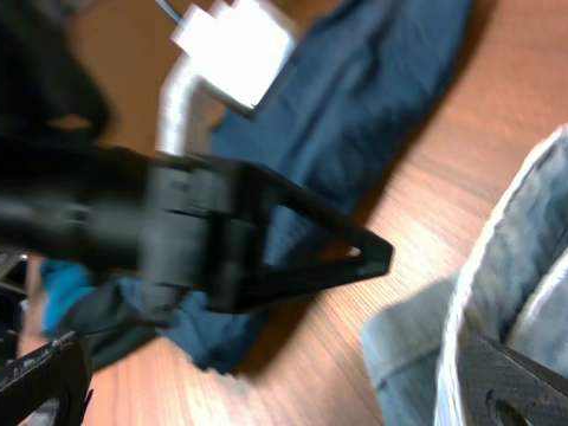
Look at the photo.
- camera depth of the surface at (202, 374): 0.344 meters
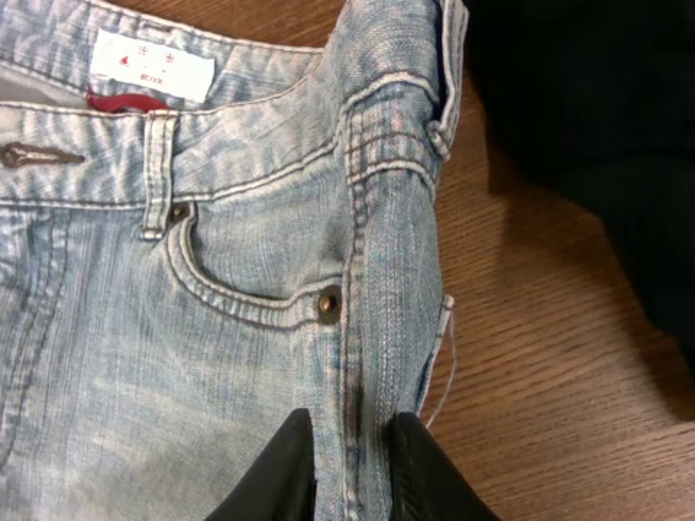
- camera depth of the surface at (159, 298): 0.194 meters
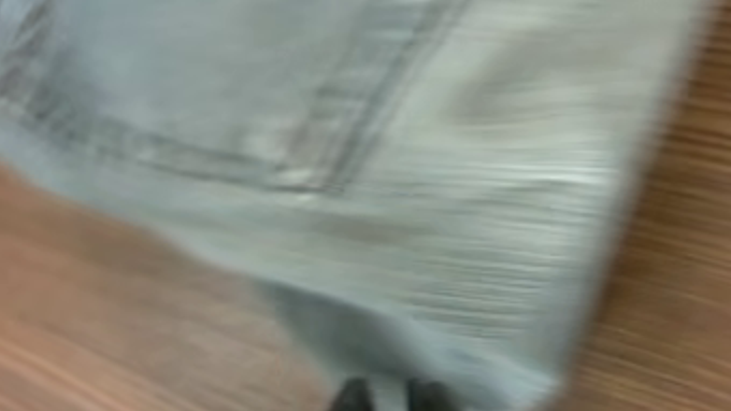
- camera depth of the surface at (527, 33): 0.143 meters
